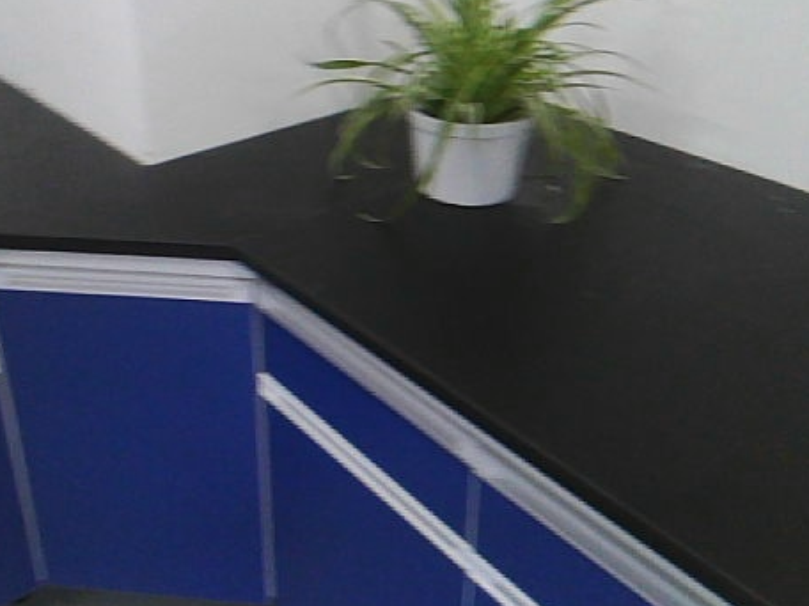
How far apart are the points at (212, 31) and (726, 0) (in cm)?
77.3
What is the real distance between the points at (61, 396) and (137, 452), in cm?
14.6
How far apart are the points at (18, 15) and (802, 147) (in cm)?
136.8
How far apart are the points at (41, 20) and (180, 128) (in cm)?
43.2
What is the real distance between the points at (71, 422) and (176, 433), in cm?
16.6
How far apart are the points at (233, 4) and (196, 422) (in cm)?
63.2
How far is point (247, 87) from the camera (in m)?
1.41
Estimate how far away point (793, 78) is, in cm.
125.0
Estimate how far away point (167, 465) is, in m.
1.34
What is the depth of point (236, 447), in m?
1.31
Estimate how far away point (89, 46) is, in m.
1.43
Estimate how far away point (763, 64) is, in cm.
127.8
